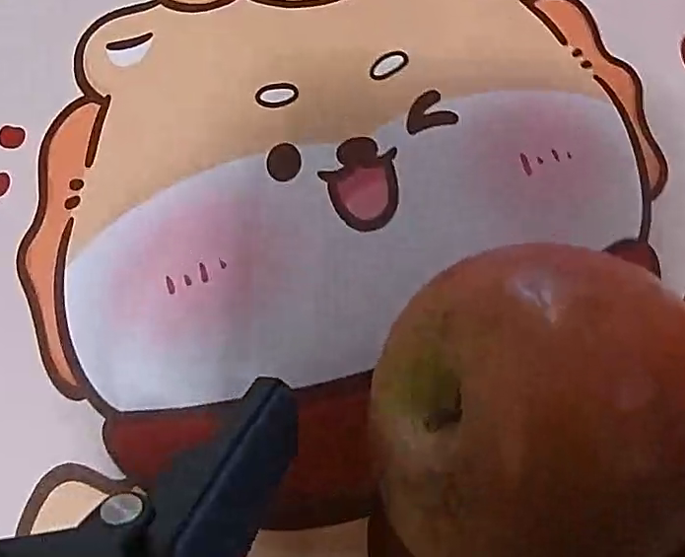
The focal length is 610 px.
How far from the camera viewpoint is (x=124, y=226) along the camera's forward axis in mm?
147

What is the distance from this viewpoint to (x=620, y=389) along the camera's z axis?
0.085 m

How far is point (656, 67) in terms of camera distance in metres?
0.165

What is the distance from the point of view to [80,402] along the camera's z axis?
137 millimetres

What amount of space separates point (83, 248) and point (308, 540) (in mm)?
88

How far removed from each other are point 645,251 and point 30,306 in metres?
0.164

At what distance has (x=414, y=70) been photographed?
0.526 feet

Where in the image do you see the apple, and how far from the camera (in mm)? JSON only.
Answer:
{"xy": [543, 424], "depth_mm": 87}

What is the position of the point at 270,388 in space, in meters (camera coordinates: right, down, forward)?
(-0.014, 0.021, 0.113)

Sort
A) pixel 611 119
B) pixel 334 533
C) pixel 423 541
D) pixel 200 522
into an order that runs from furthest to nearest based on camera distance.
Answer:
1. pixel 611 119
2. pixel 334 533
3. pixel 423 541
4. pixel 200 522

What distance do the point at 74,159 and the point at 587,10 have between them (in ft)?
0.530

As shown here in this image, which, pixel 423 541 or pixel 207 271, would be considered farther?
pixel 207 271

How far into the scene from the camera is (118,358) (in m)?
0.140

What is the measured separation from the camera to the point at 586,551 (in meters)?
0.090

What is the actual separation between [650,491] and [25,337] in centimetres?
14.3

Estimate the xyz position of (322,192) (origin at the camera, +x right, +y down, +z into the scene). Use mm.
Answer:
(-5, -21, 151)

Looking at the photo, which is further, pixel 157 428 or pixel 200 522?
pixel 157 428

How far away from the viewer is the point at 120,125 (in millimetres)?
154
